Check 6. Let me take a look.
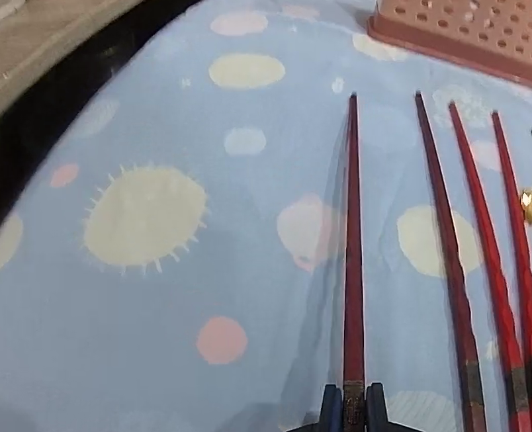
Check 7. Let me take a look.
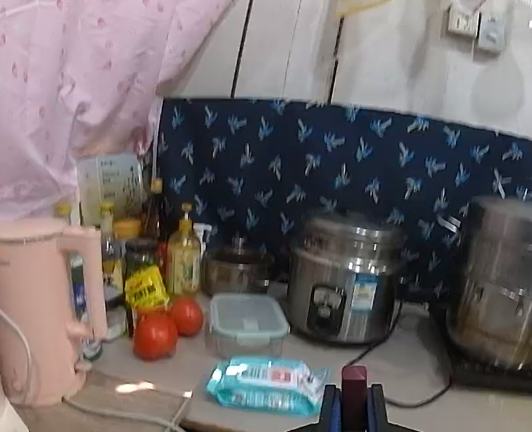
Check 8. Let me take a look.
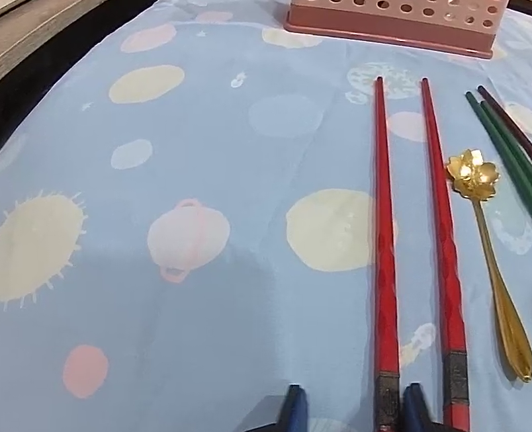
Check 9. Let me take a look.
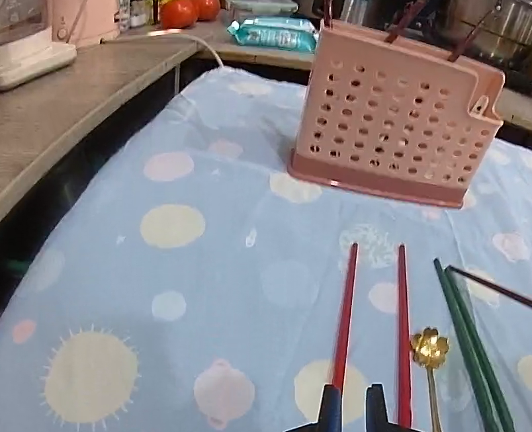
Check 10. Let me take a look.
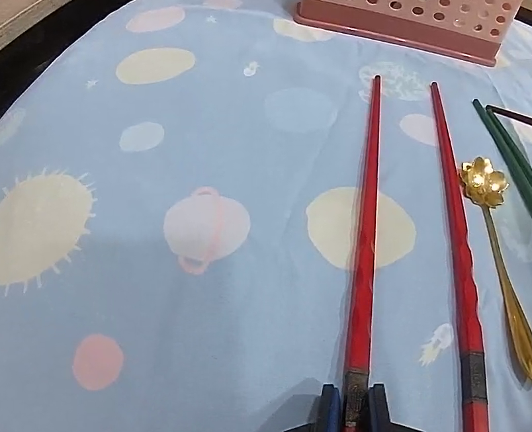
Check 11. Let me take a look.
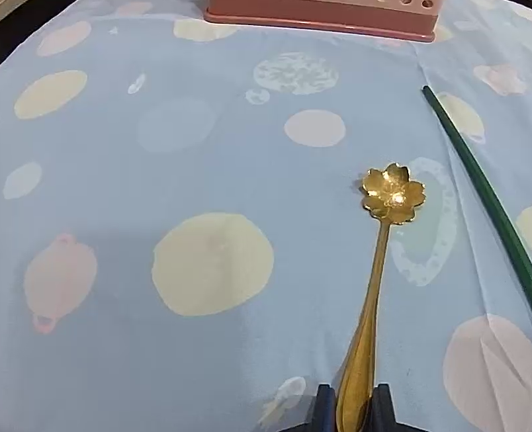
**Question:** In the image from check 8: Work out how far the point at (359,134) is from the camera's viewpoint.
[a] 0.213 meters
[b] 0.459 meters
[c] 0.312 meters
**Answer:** a

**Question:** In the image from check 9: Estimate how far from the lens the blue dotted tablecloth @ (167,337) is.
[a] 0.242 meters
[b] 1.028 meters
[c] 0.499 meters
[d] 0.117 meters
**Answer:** a

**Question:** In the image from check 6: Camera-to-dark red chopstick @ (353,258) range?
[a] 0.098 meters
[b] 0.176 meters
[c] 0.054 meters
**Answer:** b

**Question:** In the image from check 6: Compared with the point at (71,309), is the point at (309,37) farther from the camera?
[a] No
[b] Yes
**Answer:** b

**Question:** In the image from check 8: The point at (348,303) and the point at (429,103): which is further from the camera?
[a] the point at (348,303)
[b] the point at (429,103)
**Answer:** b

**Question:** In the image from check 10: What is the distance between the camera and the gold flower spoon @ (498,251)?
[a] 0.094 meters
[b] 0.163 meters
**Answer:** b

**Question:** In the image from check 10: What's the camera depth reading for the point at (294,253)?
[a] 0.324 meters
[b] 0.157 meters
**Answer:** b

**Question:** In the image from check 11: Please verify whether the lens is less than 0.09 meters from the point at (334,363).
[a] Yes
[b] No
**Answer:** b

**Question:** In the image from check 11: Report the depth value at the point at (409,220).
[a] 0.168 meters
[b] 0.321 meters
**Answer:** a

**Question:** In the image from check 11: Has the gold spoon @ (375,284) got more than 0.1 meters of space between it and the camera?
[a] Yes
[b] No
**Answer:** a

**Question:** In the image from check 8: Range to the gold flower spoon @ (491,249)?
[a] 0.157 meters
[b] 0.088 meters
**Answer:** a

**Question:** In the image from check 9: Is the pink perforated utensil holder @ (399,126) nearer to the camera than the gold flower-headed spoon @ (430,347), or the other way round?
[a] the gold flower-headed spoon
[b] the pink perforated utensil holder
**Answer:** a

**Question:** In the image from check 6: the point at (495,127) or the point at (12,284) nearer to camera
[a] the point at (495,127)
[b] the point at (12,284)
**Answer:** b

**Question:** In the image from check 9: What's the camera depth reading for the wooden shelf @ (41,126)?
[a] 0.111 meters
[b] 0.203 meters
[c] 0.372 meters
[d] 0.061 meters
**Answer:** c

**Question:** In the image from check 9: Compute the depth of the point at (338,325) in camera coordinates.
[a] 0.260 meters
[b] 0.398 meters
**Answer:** a

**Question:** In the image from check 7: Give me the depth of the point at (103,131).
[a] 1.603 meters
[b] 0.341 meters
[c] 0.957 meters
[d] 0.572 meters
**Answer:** c

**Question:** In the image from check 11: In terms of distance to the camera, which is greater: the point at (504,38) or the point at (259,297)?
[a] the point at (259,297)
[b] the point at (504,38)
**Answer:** b

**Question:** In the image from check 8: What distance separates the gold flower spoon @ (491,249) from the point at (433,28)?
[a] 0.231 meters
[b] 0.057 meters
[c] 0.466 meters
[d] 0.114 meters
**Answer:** a

